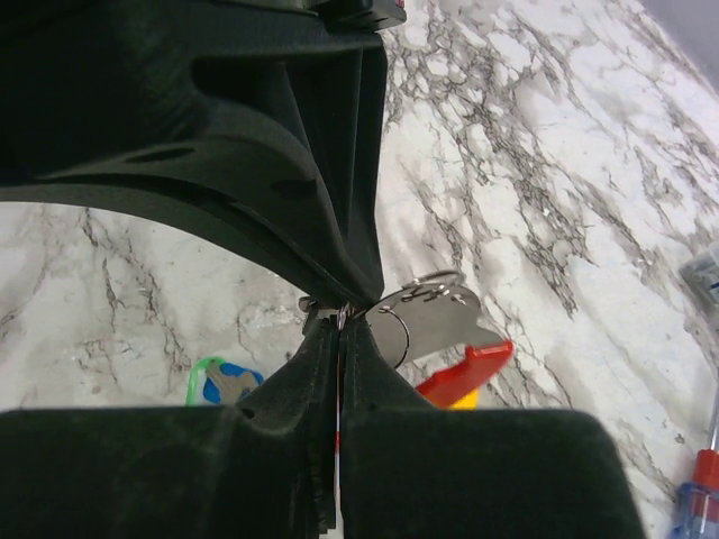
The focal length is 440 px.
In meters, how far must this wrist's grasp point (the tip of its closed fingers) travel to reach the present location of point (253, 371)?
0.12

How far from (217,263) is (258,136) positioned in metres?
0.24

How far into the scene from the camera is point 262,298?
274 millimetres

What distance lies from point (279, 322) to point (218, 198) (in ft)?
0.62

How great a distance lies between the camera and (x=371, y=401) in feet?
0.26

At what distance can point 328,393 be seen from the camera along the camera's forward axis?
0.08 metres

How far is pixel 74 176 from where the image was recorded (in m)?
0.06

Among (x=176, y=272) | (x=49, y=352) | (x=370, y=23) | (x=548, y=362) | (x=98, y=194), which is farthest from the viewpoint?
(x=548, y=362)

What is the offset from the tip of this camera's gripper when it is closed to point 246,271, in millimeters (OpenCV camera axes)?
(-68, -20, 131)

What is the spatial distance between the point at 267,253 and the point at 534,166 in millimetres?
334

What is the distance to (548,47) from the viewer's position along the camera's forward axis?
47.1 centimetres

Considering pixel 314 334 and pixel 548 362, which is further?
pixel 548 362

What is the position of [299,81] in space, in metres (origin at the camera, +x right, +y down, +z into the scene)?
(-0.015, -0.045, 0.104)

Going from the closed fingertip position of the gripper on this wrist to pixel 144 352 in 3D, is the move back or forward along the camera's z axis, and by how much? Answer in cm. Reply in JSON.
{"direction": "forward", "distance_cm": 9.6}

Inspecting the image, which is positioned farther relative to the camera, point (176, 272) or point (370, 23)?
point (176, 272)

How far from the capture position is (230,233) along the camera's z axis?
3.87 inches

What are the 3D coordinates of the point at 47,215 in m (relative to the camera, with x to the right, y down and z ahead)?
(-0.194, -0.036, 0.268)

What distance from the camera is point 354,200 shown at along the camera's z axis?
0.14 m

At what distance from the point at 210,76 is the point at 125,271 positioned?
23.7 centimetres

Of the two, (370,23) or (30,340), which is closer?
(370,23)

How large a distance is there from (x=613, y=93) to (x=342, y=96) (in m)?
0.47

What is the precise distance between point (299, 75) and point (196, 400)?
0.637 ft

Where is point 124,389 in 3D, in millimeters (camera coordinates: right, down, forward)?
(-128, 63, 234)

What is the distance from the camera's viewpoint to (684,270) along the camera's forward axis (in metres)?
0.36

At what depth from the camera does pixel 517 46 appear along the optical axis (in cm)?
45.8

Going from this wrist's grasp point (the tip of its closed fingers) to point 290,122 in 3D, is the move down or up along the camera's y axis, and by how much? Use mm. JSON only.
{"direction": "up", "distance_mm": 44}

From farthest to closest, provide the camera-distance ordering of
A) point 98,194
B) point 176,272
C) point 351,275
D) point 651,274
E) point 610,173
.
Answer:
1. point 610,173
2. point 651,274
3. point 176,272
4. point 351,275
5. point 98,194
